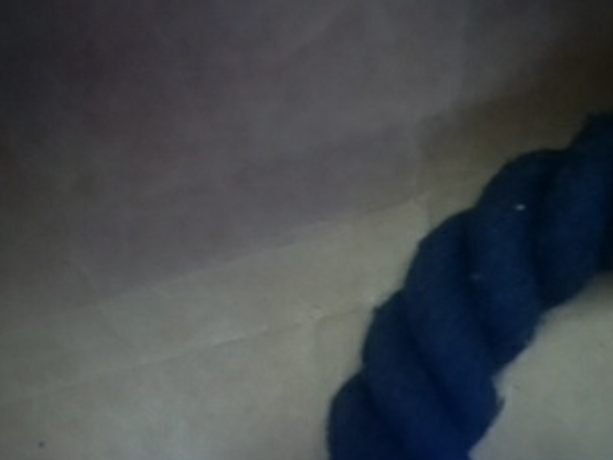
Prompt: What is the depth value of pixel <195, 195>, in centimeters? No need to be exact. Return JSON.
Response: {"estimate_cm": 8}

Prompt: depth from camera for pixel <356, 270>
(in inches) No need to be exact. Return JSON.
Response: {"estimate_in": 3}

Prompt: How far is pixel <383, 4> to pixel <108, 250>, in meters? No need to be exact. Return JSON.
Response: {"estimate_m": 0.04}

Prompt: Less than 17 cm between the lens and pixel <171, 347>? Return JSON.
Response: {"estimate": true}

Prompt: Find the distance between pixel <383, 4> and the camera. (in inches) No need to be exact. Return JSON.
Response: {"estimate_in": 3}

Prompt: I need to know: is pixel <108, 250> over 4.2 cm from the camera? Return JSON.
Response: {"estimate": true}

